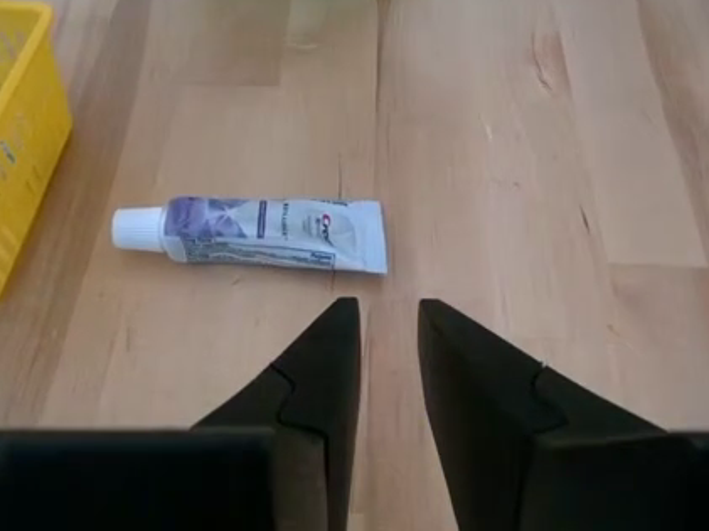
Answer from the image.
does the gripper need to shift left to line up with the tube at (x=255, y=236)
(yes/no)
Yes
